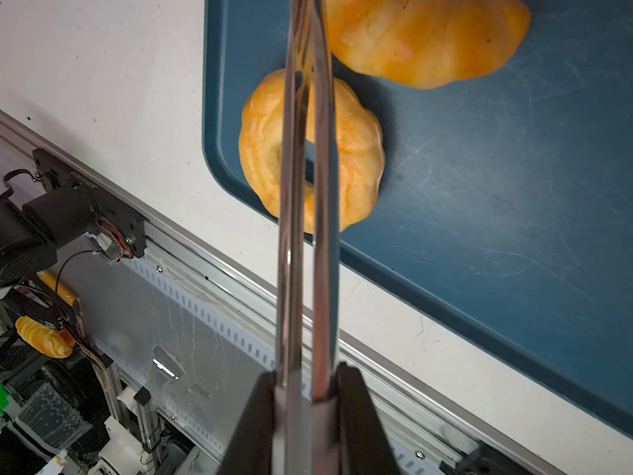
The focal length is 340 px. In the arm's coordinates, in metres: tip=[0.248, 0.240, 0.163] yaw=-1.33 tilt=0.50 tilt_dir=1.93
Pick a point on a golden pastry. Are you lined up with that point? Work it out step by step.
Golden pastry: at (359, 128)
Going straight down, the gripper lands at: (424, 172)
Error right in the image: about -0.034 m
Error up in the image: about 0.028 m
Image right, in the arm's axes = (cos(yaw), sin(yaw)) = (cos(-1.33), sin(-1.33)) = (0.238, -0.971)
Image up, in the arm's axes = (-sin(yaw), cos(yaw)) = (0.971, 0.238)
Move = error right * image right + error up * image up = -0.034 * (0.238, -0.971) + 0.028 * (0.971, 0.238) = (0.019, 0.040) m
Goal = tip + move = (0.248, 0.240) + (0.019, 0.040) = (0.267, 0.280) m
Distance to move = sqrt(0.019^2 + 0.040^2) = 0.044 m
Lined up (within 0.02 m)? 0.044 >= 0.02, so no
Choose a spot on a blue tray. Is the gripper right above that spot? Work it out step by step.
Blue tray: at (588, 221)
Going straight down, the gripper lands at: (424, 172)
Error right in the image: about 0.085 m
Error up in the image: about -0.007 m
Image right, in the arm's axes = (cos(yaw), sin(yaw)) = (cos(-1.33), sin(-1.33)) = (0.238, -0.971)
Image up, in the arm's axes = (-sin(yaw), cos(yaw)) = (0.971, 0.238)
Move = error right * image right + error up * image up = 0.085 * (0.238, -0.971) + (-0.007) * (0.971, 0.238) = (0.013, -0.084) m
Goal = tip + move = (0.248, 0.240) + (0.013, -0.084) = (0.261, 0.156) m
Distance to move = sqrt(0.013^2 + (-0.084)^2) = 0.085 m
Lined up (within 0.02 m)? 0.085 >= 0.02, so no
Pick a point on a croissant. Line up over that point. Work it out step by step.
Croissant: at (409, 35)
Going straight down, the gripper lands at: (424, 172)
Error right in the image: about -0.010 m
Error up in the image: about 0.074 m
Image right, in the arm's axes = (cos(yaw), sin(yaw)) = (cos(-1.33), sin(-1.33)) = (0.238, -0.971)
Image up, in the arm's axes = (-sin(yaw), cos(yaw)) = (0.971, 0.238)
Move = error right * image right + error up * image up = -0.010 * (0.238, -0.971) + 0.074 * (0.971, 0.238) = (0.069, 0.027) m
Goal = tip + move = (0.248, 0.240) + (0.069, 0.027) = (0.317, 0.267) m
Distance to move = sqrt(0.069^2 + 0.027^2) = 0.074 m
Lined up already (within 0.02 m)? 0.074 >= 0.02, so no
